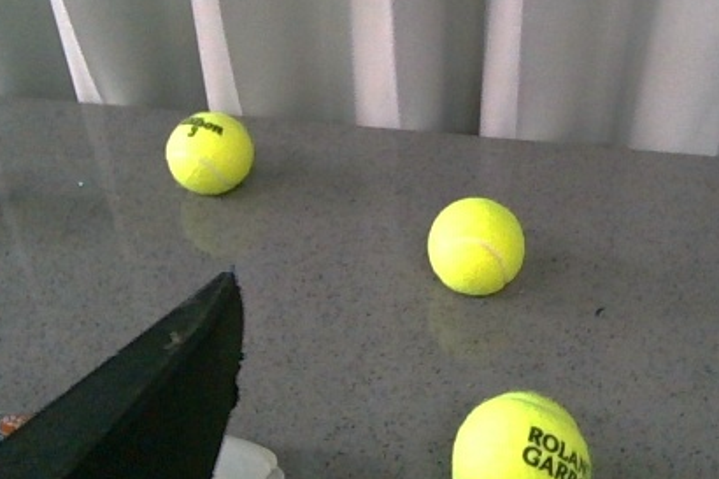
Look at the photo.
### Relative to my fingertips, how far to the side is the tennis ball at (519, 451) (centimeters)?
right 2.1

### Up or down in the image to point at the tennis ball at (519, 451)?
down

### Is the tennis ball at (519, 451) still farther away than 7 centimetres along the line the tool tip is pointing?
Yes

